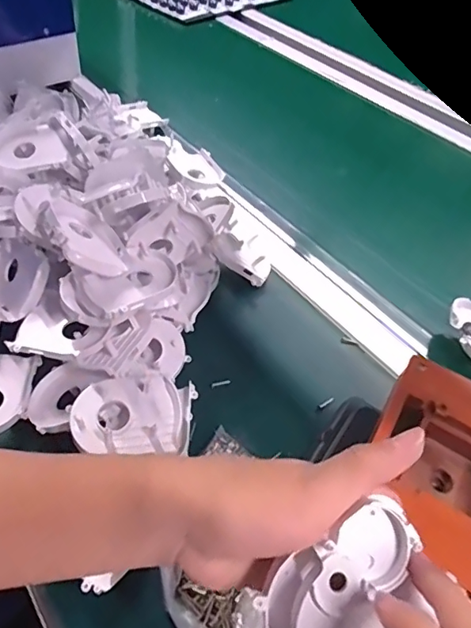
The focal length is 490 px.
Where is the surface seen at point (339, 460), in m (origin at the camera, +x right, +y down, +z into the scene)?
(0.044, 0.061, 0.216)

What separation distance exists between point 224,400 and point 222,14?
0.902 metres

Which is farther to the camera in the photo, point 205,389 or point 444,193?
point 444,193

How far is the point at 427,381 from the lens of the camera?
0.399 m

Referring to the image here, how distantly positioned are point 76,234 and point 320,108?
105.7cm

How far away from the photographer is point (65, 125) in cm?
47.8

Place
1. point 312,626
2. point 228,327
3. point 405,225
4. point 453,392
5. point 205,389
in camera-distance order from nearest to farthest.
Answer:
point 312,626
point 453,392
point 205,389
point 228,327
point 405,225

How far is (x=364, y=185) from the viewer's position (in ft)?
4.629

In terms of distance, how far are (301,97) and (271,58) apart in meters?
0.133

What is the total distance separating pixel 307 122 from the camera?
129.0 centimetres

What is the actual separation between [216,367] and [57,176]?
28.0 centimetres

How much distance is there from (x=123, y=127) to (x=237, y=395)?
387mm

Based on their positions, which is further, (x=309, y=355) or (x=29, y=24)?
(x=29, y=24)

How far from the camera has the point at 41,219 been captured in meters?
0.409

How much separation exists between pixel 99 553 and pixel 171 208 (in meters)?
0.272

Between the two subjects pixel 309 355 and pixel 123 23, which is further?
pixel 123 23

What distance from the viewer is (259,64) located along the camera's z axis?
117.1 centimetres

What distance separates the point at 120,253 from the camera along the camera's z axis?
16.50 inches

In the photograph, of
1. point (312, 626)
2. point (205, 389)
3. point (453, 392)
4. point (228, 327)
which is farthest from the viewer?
point (228, 327)

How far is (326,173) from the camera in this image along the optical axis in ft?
4.627

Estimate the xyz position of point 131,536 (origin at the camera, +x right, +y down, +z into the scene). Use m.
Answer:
(-0.046, 0.098, 0.221)

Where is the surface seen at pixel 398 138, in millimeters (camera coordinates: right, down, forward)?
(436, -472, 1318)

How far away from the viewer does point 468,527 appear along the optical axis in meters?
0.333
